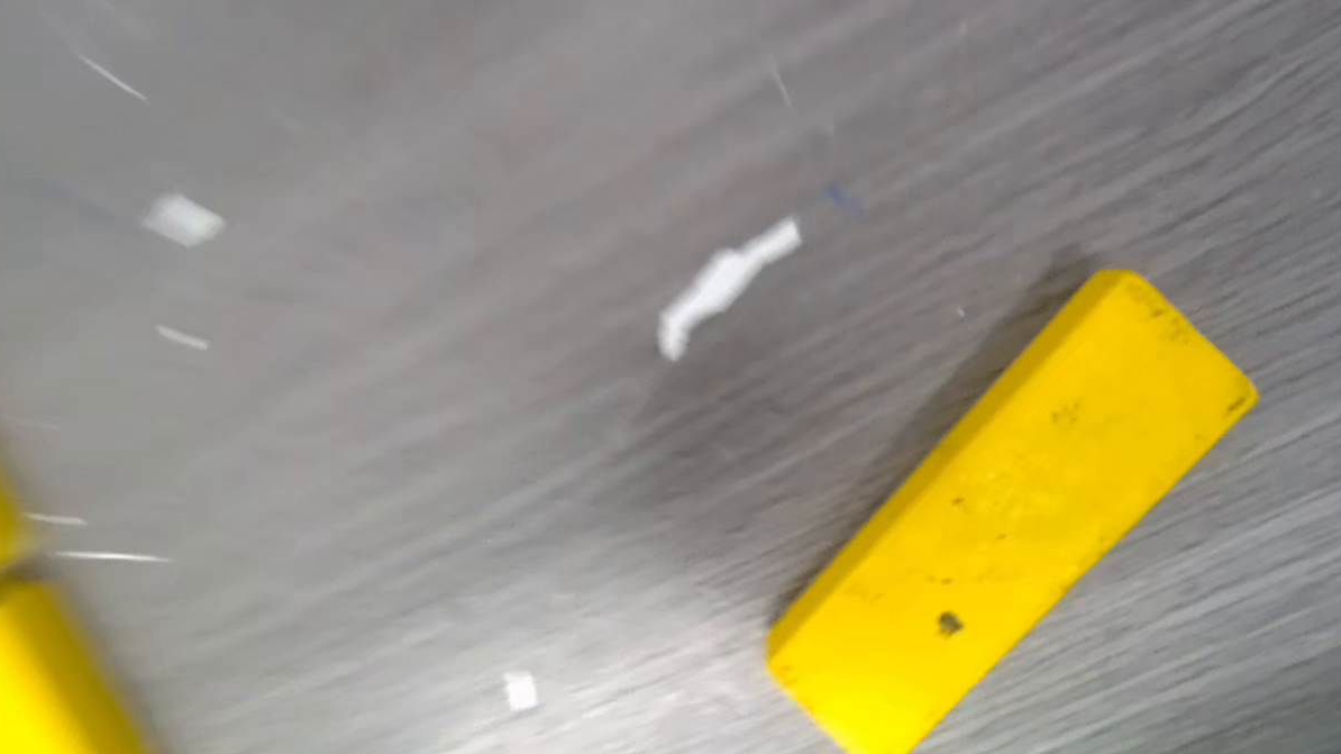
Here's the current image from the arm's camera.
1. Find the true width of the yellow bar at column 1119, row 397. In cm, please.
3.0cm.
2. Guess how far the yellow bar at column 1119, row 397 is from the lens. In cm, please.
11.7cm.
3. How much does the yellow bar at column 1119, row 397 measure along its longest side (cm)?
8.5cm.
